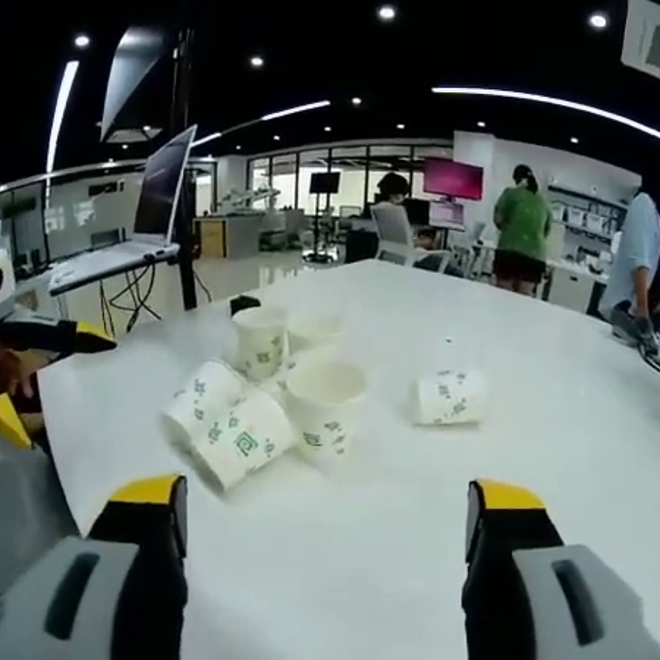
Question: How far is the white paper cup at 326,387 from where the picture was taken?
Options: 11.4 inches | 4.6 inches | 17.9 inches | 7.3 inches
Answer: 11.4 inches

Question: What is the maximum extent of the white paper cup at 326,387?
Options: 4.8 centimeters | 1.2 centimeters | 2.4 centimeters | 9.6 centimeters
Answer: 9.6 centimeters

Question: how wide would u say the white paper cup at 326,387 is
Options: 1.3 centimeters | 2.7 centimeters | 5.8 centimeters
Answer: 5.8 centimeters

